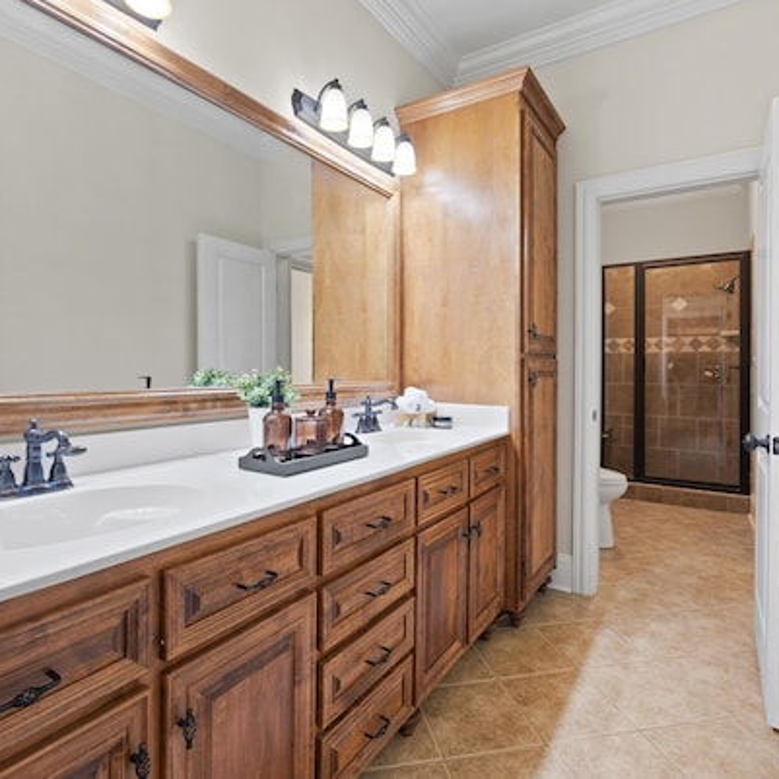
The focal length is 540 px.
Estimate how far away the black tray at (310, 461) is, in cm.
139.0
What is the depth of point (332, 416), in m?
1.614
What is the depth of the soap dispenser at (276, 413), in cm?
142.6
